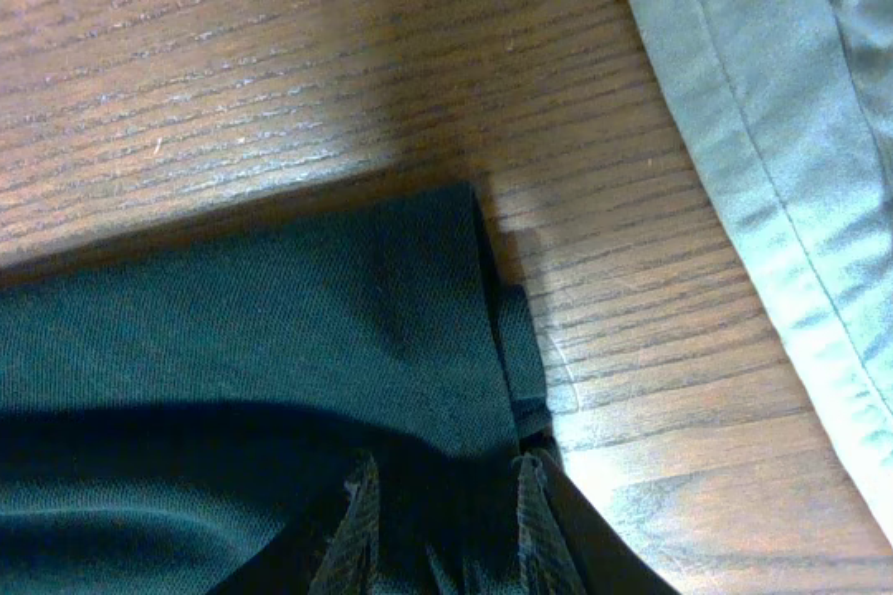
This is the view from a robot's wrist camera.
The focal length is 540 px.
Prompt: Looking at a transparency of this image from the side where it reads correctly, is the dark garment at pixel 232,412 to the left or right?
a: left b: right
Response: a

Prompt: To hold on to the part of the cloth at pixel 812,83 with a single half-width crop, which side should I cut away, right or left?
a: right b: left
Response: b

